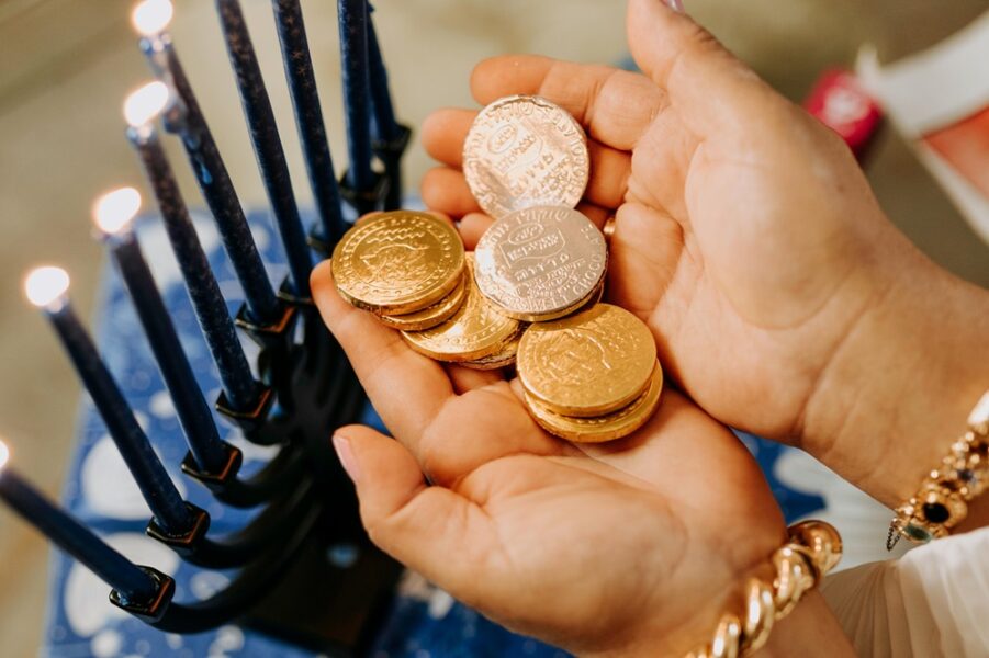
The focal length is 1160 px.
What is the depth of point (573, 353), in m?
0.478
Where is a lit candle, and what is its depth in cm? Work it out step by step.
Pixel: (190, 250)
Edges: (134, 92), (246, 408)
Span in pixels = sqrt((246 - 134)^2 + (408 - 92)^2) = 335 px
Physical span: about 11.0 cm
Distance = focal length * physical span / span in pixels = 1160 * 11.0 / 335 = 38.1 cm
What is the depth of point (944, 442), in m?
0.451
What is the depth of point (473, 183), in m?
0.551
